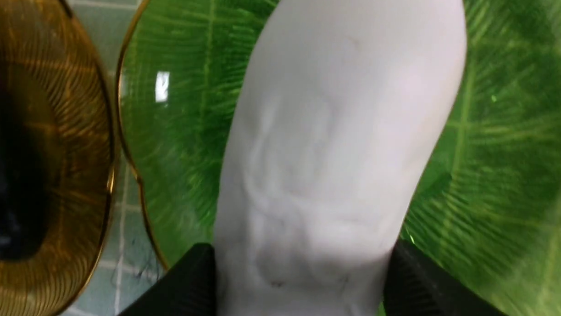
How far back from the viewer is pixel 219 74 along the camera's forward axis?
0.23 metres

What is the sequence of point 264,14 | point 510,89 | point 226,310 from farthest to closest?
point 264,14, point 510,89, point 226,310

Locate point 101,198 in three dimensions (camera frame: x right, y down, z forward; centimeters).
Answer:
(-11.3, 2.6, 26.5)

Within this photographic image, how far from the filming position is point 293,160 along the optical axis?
0.268 ft

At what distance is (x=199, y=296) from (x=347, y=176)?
0.05 meters

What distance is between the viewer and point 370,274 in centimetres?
9.7

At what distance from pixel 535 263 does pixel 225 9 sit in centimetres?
19.6

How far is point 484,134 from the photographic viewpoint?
0.20 metres

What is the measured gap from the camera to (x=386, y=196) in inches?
3.49

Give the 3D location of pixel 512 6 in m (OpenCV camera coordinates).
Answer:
(0.107, -0.070, 0.193)

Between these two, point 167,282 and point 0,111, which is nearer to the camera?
point 167,282

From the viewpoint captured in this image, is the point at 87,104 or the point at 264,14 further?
the point at 87,104

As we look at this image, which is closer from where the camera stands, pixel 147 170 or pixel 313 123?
pixel 313 123

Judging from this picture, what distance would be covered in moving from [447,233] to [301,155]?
0.513 ft

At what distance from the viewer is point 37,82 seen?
275 millimetres

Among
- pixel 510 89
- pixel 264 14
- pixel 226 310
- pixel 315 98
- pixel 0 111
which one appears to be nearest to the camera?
pixel 315 98

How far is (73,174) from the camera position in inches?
10.62

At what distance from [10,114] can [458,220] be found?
268 mm

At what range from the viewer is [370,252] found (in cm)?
9.4

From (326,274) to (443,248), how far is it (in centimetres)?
13.9

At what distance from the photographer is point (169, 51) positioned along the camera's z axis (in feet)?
0.72

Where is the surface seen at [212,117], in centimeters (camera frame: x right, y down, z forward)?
(-3.8, -2.2, 23.0)
